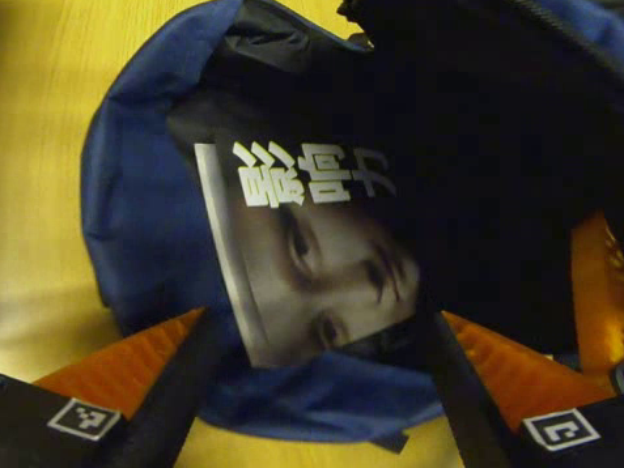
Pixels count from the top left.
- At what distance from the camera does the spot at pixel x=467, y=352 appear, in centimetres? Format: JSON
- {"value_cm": 12.4}
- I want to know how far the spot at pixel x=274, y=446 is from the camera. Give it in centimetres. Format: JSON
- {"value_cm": 29.5}
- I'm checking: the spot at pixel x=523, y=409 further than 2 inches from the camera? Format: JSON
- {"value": true}
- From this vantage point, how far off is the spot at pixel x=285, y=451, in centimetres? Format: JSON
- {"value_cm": 29.9}
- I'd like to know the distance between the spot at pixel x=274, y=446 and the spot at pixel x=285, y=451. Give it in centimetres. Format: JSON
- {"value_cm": 1.3}
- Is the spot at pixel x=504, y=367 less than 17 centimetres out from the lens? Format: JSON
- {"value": true}
